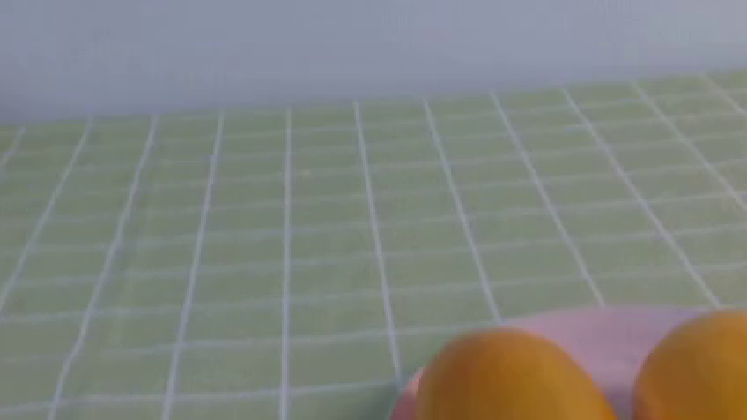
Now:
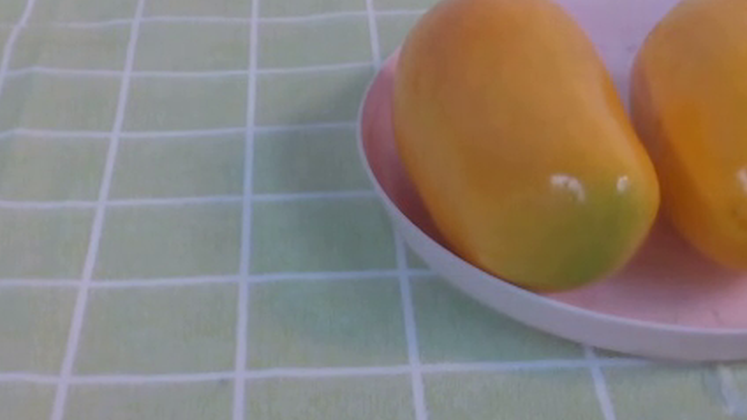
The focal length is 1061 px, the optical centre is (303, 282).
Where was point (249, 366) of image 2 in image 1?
out of view
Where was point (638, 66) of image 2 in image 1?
[636, 387]
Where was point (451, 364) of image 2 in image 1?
out of view
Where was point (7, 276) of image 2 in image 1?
out of view
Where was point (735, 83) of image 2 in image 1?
[723, 409]
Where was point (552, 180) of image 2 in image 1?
out of view
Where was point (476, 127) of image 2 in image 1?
out of view
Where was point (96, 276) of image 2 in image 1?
out of view
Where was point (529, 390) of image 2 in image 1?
out of view
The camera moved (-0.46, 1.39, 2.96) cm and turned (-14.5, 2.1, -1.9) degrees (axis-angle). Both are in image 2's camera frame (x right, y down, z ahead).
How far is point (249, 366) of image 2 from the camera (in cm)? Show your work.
Same point in image 1: out of view, so can't triangulate
Estimated depth: about 29.4 cm
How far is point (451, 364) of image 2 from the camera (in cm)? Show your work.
Same point in image 1: out of view, so can't triangulate
Estimated depth: about 29.0 cm
